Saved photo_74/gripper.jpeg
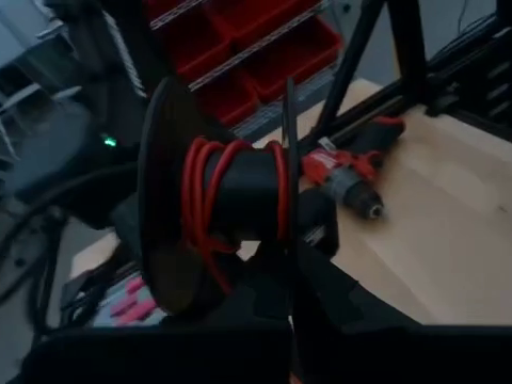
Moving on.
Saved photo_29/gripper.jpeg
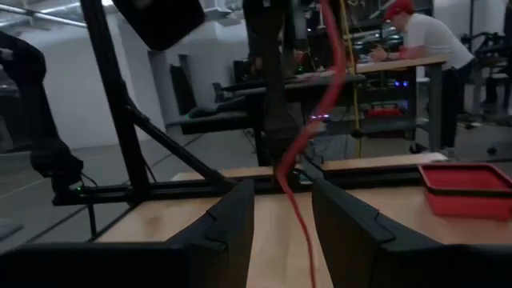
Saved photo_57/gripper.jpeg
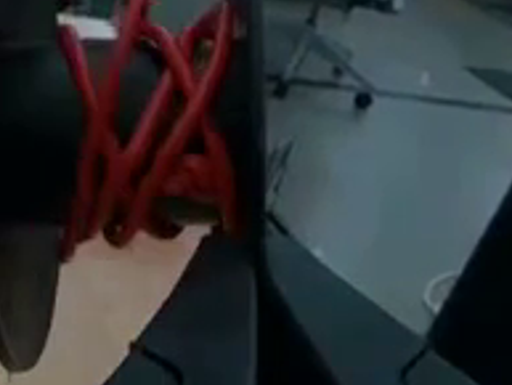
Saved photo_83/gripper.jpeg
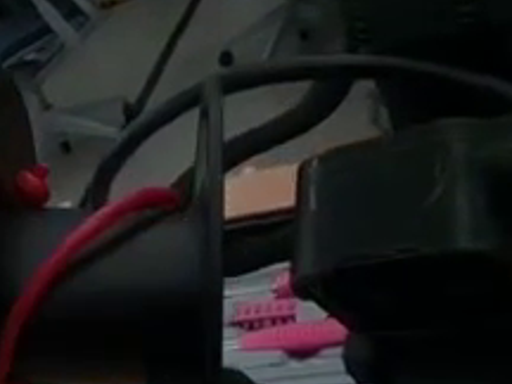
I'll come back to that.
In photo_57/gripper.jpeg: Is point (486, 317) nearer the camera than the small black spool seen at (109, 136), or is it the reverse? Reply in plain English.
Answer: Out of point (486, 317) and the small black spool seen at (109, 136), closest to the camera is the small black spool seen at (109, 136).
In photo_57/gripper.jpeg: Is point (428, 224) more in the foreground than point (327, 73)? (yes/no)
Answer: yes
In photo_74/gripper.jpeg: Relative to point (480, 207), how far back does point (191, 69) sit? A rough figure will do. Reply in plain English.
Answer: Along the optical axis, point (191, 69) is offset behind point (480, 207) by 1317 millimetres.
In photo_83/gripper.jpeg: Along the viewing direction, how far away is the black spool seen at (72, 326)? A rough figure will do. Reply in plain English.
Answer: The black spool seen at (72, 326) appears at a camera distance of 113 millimetres.
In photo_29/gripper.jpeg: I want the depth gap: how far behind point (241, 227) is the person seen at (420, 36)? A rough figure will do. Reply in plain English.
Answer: The camera's distance to the person seen at (420, 36) is greater than its distance to point (241, 227) by 2096 millimetres.
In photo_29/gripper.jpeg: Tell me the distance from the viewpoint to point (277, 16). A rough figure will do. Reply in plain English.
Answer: The camera depth at point (277, 16) is 499 millimetres.
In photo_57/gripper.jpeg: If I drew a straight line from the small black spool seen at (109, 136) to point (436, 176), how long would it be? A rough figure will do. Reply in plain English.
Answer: Taking depth into account, the small black spool seen at (109, 136) and point (436, 176) are 2933 millimetres apart.
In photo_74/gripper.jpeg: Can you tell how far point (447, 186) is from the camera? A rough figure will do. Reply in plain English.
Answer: In camera coordinates, point (447, 186) has a depth of 462 millimetres.
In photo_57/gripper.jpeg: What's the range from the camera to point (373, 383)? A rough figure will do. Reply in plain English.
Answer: The estimated depth of point (373, 383) from the camera is 68 millimetres.
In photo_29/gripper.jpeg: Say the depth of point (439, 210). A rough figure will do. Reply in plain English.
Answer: Measured from the camera, point (439, 210) is 406 millimetres away.
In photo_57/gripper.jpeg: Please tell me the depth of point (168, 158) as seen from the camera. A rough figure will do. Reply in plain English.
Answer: Point (168, 158) sits 112 millimetres from the camera.
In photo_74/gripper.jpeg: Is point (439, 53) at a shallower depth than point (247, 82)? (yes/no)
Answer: yes
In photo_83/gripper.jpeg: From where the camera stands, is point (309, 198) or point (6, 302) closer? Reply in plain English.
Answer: Looking at point (309, 198) and point (6, 302), what sits nearer the lens is point (6, 302).
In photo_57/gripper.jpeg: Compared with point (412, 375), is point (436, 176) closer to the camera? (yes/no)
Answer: no
